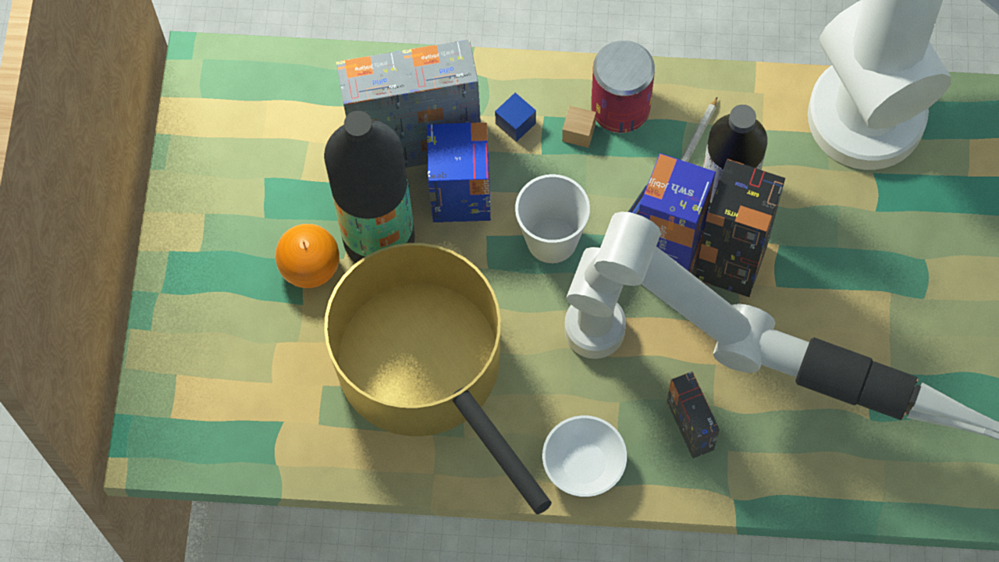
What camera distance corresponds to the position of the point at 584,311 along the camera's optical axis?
229.8 centimetres

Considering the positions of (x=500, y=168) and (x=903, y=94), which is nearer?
(x=903, y=94)

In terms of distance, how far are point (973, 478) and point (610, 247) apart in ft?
1.79

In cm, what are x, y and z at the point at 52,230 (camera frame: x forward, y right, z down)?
(213.8, -46.7, -5.3)

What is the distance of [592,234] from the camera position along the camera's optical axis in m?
2.48

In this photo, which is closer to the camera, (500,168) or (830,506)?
(830,506)

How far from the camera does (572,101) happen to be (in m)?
2.55

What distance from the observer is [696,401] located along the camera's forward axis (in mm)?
2312

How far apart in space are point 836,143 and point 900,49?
22.7cm

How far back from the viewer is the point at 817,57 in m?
3.26

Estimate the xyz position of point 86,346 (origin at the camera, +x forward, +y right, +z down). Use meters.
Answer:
(2.312, -0.467, 0.074)

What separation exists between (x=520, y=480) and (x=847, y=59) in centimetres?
62.2

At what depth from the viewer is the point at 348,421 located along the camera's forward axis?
2.40 m

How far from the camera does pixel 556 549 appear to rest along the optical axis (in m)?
2.97

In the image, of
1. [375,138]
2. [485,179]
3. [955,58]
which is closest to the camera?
[375,138]

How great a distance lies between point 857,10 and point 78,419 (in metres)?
1.00

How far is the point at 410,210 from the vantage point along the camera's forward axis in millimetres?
2396
